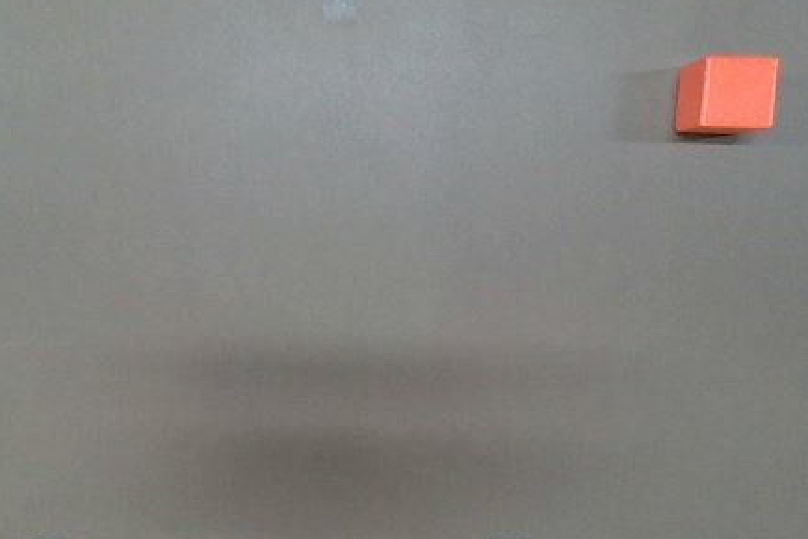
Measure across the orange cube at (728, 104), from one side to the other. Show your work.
True size ≈ 5.3 cm
Opposite edges: (728, 54), (728, 132)
Size in pixels = 132 − 54 = 78 px
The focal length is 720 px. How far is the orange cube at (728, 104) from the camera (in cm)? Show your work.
Depth = focal length × true size ÷ size in pixels = 720 × 5.3 ÷ 78 = 48.9 cm
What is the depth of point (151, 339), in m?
0.60
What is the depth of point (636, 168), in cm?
55.5
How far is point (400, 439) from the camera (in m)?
0.60
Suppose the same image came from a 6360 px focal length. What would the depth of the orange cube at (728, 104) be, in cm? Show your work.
Depth = focal length × true size ÷ size in pixels = 6360 × 5.3 ÷ 78 = 432.2 cm
